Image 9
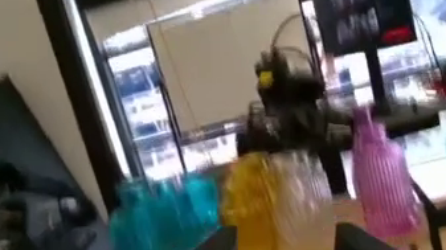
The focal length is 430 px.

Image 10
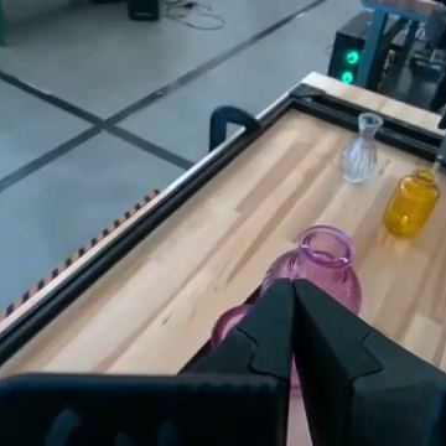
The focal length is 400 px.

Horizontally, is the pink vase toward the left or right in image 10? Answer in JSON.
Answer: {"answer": "right"}
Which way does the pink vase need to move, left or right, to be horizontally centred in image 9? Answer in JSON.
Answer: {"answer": "left"}
